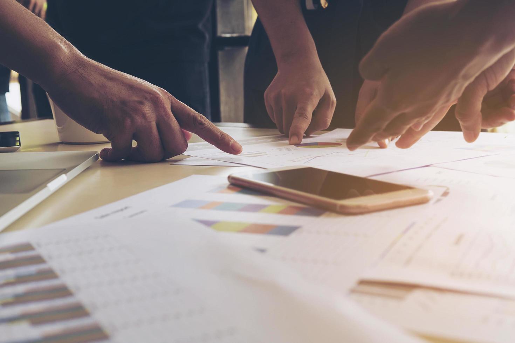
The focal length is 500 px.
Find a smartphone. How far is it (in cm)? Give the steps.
Position in the image: (331, 189)
Edges: (229, 177), (428, 200)
Apparent size = sqrt((428 - 229)^2 + (200 - 177)^2) = 200 px
Real size ≈ 12.4 cm
Depth = focal length * real size / apparent size = 500 * 12.4 / 200 = 31.0 cm
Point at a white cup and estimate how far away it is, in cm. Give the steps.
Position in the image: (73, 128)
Edges: (46, 96), (104, 142)
Apparent size = sqrt((104 - 46)^2 + (142 - 96)^2) = 74 px
Real size ≈ 8.3 cm
Depth = focal length * real size / apparent size = 500 * 8.3 / 74 = 56.1 cm
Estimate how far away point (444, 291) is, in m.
0.219
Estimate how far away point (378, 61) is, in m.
0.324
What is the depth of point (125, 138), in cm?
42.8
